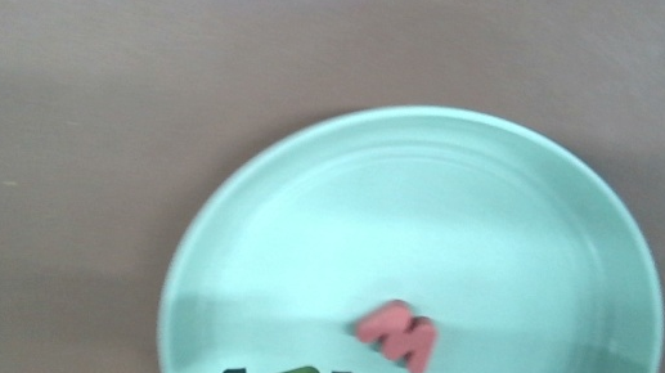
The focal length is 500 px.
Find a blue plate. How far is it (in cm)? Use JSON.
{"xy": [455, 212], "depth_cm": 20.3}
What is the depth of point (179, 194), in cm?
21.0
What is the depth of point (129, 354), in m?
0.232
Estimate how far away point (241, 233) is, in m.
0.202
